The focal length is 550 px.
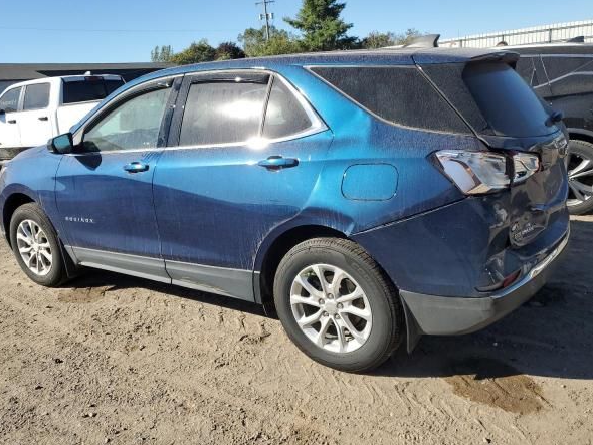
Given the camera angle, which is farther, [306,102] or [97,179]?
[97,179]

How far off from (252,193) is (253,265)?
1.55 ft

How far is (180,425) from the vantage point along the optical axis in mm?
2850

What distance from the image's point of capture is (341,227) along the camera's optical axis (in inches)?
116

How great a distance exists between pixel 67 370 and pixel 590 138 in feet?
18.4

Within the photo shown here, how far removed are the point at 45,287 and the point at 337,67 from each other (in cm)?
340

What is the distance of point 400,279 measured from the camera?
2.86 meters

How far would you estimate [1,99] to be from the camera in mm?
11342

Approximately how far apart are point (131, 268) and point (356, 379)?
1978mm

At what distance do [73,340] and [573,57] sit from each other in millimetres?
5834

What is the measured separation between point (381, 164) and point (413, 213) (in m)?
0.31

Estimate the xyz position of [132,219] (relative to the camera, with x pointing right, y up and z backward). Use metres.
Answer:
(-1.19, 0.02, -3.95)

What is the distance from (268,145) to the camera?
3.25 m

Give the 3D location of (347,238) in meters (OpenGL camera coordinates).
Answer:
(0.28, -0.09, -3.02)

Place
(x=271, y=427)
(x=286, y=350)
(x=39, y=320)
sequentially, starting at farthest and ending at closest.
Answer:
(x=39, y=320)
(x=286, y=350)
(x=271, y=427)

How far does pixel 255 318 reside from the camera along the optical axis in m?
4.03

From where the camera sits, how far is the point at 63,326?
13.4 ft

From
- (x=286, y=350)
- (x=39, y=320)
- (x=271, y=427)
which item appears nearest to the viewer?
(x=271, y=427)

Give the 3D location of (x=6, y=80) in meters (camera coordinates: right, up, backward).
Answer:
(-22.60, 11.05, -42.47)

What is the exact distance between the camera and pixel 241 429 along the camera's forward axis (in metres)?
2.80

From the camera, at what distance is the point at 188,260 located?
3.74 metres

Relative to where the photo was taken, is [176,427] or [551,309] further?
[551,309]

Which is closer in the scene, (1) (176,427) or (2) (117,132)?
(1) (176,427)
